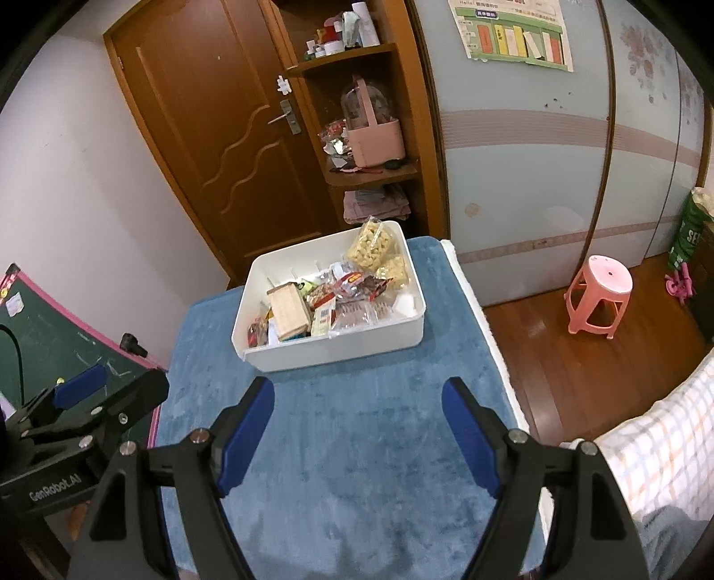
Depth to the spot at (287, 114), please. 40.4 inches
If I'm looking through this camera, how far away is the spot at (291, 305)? 18.4 inches
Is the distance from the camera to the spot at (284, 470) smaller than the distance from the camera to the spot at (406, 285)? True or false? true
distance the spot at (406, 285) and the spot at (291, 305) 8.3 inches
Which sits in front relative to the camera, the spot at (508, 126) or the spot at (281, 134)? the spot at (508, 126)
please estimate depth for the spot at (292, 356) 16.3 inches
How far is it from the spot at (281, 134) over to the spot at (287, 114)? 4.4 inches
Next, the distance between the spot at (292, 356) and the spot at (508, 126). 33.1 inches
